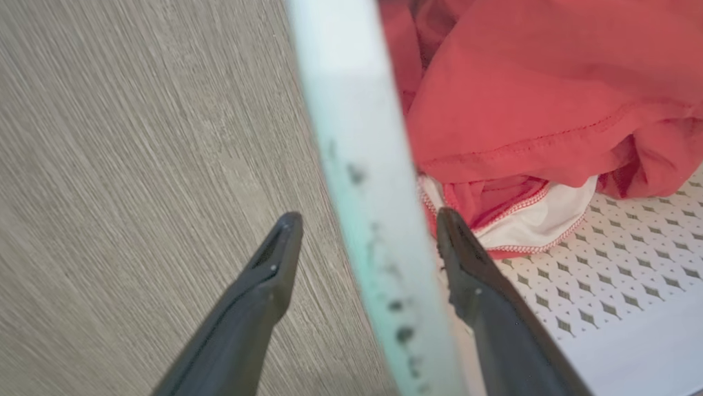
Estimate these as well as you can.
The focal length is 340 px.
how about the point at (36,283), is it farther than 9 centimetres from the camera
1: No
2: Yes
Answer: 2
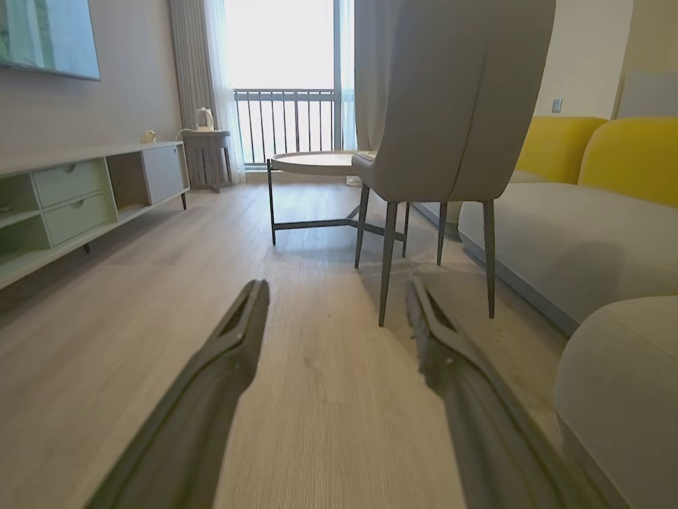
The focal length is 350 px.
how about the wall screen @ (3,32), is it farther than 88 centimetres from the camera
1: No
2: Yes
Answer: 2
